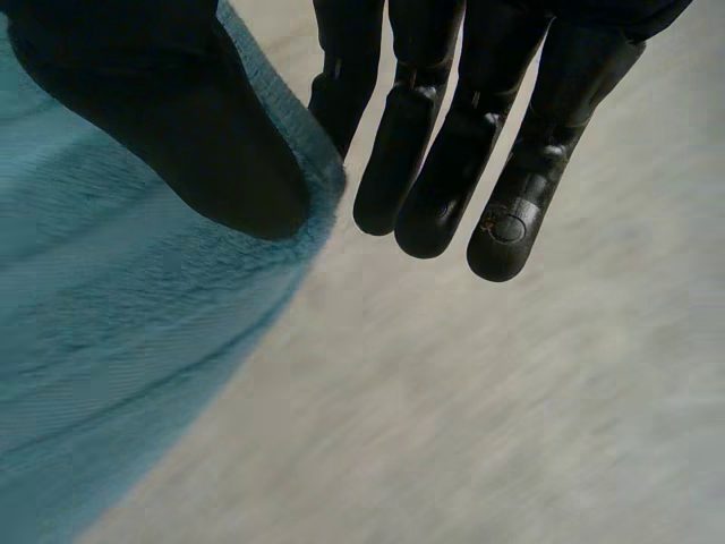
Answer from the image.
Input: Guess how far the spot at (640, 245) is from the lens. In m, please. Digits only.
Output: 0.671
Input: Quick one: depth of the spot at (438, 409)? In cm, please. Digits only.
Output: 58.6
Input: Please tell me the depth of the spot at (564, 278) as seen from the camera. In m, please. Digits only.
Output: 0.641
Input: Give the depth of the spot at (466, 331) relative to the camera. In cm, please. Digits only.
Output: 61.0
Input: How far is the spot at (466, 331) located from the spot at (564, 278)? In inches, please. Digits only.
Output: 6.7
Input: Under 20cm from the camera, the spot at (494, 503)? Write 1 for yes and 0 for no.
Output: 0
